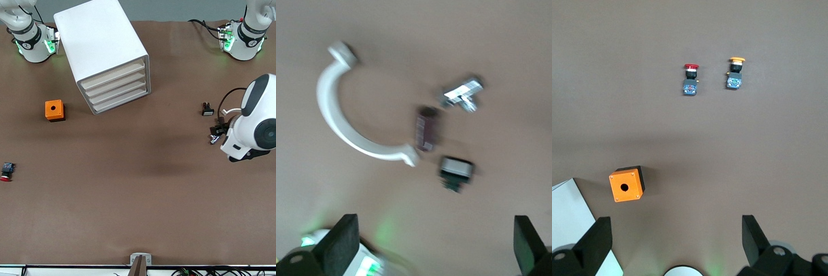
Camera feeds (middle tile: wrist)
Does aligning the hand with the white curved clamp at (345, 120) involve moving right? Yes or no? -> no
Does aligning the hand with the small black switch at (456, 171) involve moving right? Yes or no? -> yes
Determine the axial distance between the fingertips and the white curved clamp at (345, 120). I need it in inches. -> 10.1 in
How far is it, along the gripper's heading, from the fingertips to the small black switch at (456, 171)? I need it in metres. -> 0.230 m
